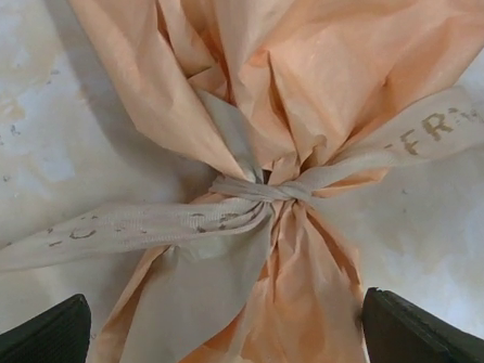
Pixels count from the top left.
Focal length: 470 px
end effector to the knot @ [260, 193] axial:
37 mm
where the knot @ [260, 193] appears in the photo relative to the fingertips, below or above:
above
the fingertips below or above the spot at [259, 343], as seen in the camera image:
above
